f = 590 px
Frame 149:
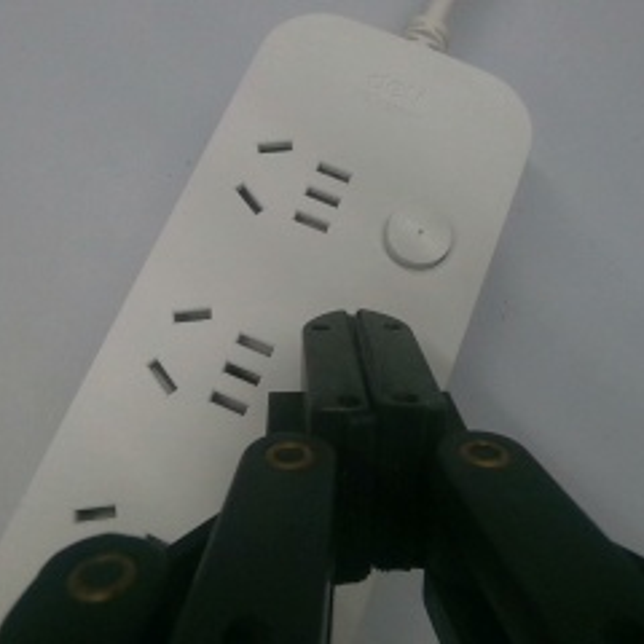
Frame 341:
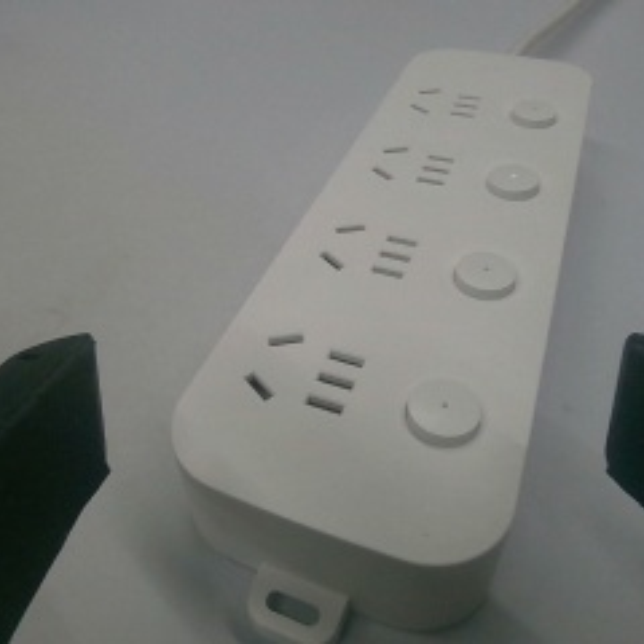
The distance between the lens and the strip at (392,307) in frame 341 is thirteen centimetres.
